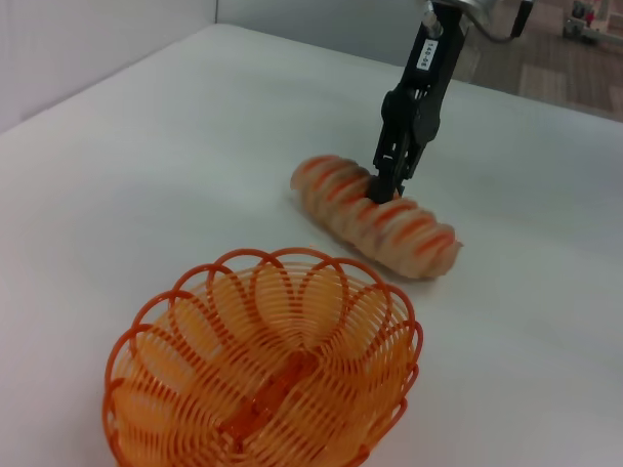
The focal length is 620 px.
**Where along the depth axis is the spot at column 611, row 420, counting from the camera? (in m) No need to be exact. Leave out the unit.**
0.37

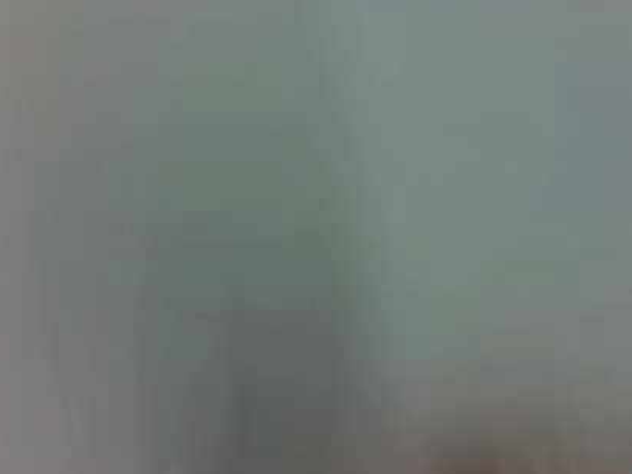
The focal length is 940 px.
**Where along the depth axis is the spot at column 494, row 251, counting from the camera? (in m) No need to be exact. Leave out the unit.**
0.32

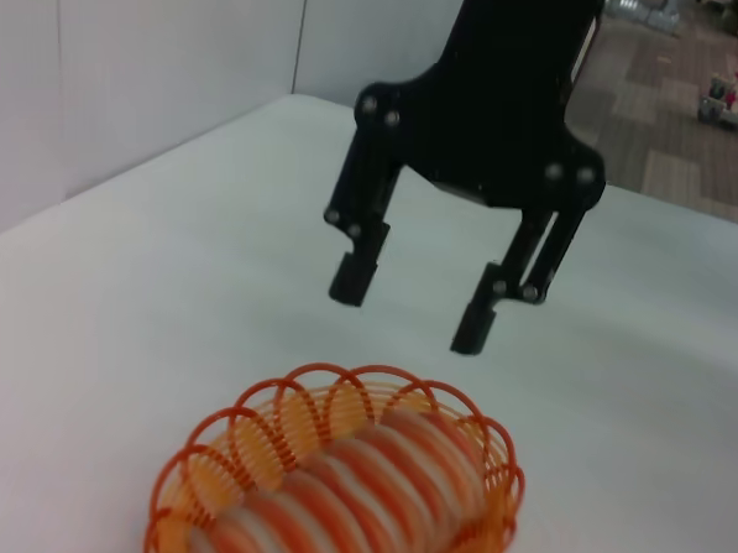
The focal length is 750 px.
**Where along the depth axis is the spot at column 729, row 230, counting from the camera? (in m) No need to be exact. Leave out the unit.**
0.78

